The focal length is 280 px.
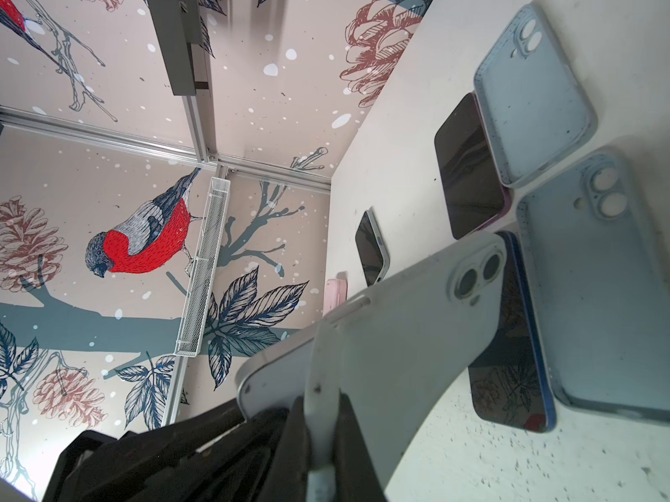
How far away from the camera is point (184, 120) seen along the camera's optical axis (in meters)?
0.750

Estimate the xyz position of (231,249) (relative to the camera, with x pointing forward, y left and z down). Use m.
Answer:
(0.858, 0.322, -0.004)

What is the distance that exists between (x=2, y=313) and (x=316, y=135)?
35.19 inches

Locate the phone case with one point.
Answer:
(400,331)

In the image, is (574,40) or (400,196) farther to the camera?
(400,196)

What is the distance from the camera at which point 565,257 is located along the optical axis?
0.214 meters

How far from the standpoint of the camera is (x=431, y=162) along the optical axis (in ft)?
1.307

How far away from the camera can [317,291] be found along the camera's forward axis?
90.8cm

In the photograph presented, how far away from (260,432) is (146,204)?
0.896m

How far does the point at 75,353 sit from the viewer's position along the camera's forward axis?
2.230 ft

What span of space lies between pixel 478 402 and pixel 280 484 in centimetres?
25.9

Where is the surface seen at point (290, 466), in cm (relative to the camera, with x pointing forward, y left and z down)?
(6.5, 1.0, 4.6)

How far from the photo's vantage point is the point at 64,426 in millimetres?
641

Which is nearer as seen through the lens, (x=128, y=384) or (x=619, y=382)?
(x=619, y=382)

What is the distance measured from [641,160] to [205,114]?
78.4 cm

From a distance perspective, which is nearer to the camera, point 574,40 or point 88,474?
point 88,474

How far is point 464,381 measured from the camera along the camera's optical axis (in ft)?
0.953

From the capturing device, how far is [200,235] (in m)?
0.788
